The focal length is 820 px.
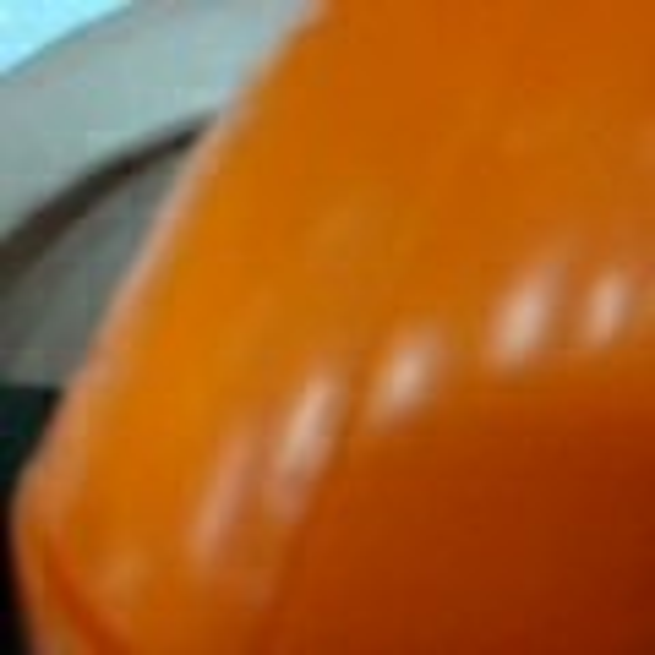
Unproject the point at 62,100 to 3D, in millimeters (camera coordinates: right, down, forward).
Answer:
(-27, -23, 77)

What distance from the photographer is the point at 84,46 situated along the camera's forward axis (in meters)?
0.076

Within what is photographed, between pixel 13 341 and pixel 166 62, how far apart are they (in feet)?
0.114

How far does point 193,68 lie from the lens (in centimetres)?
7.6

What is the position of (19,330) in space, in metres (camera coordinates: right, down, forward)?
(-0.036, -0.002, 0.090)

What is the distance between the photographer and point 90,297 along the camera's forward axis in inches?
3.52

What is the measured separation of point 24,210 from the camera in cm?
8.0

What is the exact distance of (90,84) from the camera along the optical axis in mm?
77

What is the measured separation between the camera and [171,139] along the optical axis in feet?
0.261

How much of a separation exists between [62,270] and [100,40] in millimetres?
24

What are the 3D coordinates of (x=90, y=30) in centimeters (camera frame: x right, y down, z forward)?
(-2.4, -2.9, 7.6)

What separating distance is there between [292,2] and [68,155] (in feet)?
0.082

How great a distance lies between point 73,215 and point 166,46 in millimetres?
20

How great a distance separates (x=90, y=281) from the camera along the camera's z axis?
0.292 feet

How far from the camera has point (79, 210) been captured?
0.084 m

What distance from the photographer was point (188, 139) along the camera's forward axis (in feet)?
0.264
